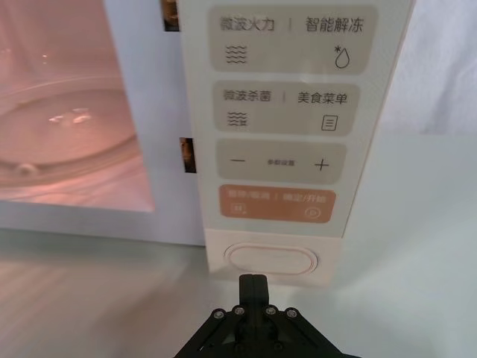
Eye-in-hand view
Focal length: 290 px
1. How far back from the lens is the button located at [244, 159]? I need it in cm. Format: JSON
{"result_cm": 13.8}
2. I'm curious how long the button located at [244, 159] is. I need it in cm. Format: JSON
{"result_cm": 5.8}
